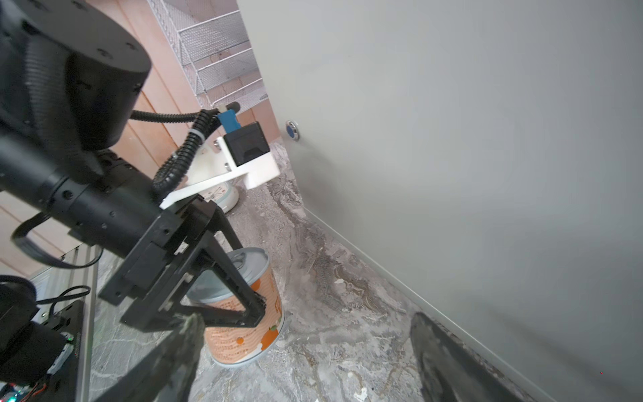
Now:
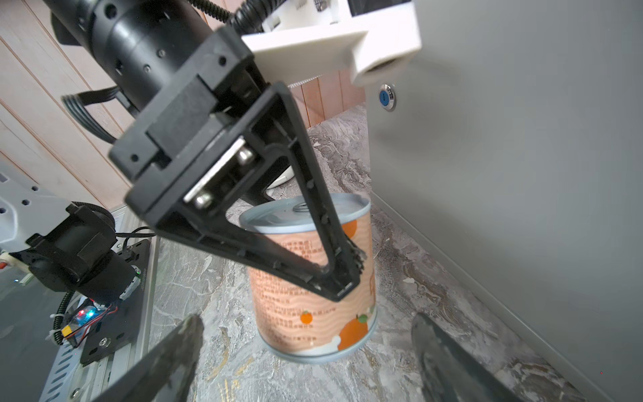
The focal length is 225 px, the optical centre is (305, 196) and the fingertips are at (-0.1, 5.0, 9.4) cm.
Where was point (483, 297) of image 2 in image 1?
[395, 283]
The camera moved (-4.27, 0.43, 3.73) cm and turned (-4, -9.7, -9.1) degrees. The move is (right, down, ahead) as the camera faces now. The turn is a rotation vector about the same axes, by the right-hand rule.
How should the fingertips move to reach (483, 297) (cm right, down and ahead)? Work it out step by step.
Same point in image 1: (395, 283)
Lens distortion: small
Corrected for the turn = (395, 283) rotated by (4, 9.7, 9.1) degrees = (424, 288)
Parallax in x = 424 − 483 = -59 px
Pixels from centre = 424 − 305 = 119 px
Depth = (focal length × move right − pixels from centre × move ahead) ÷ parallax = (225 × (-4.27) − 119 × 3.73) ÷ (-59) = (-960.75 − 443.87) ÷ (-59) = -1404.62 ÷ (-59) = 23.8 cm
Right of the camera ≈ 18.9 cm
Down from the camera ≈ 10.0 cm
From the fingertips = (right, down, depth) − fingertips = (18.9, 10.0, 23.8) − (-0.1, 5.0, 9.4) = (19.0, 5.0, 14.4) cm
Between the fingers? no
